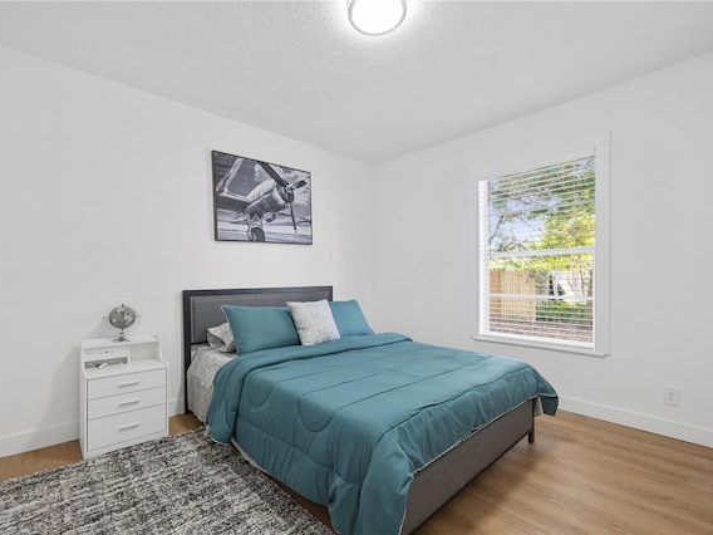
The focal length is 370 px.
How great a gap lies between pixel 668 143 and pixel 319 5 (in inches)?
101

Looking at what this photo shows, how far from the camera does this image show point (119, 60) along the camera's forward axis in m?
2.57

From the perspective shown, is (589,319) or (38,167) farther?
(589,319)

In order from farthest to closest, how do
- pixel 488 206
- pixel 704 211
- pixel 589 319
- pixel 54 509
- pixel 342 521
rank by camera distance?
pixel 488 206 → pixel 589 319 → pixel 704 211 → pixel 54 509 → pixel 342 521

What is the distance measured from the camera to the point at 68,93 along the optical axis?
2.65 m

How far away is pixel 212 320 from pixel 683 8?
12.6 feet

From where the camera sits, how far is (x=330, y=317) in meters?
3.34

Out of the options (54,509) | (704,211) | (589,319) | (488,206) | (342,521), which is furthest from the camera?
(488,206)

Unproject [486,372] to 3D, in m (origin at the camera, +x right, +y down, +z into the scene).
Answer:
(0.80, 0.65, 2.27)

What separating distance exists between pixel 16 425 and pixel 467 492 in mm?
2836

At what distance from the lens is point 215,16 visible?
2.12 meters

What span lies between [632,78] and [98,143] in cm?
402

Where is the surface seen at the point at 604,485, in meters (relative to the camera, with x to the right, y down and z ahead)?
(1.36, 1.19, 2.01)

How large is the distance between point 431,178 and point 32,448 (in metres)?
4.11

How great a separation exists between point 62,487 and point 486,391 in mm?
2350

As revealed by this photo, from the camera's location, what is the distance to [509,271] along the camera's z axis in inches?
142

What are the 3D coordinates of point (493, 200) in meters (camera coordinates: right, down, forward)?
(1.39, -0.68, 3.73)

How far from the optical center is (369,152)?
446 centimetres

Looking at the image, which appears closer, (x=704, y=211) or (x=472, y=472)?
(x=472, y=472)

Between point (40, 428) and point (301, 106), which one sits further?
point (301, 106)

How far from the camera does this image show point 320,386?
2.00 metres

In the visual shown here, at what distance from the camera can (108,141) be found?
2.82 meters

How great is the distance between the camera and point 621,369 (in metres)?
2.83
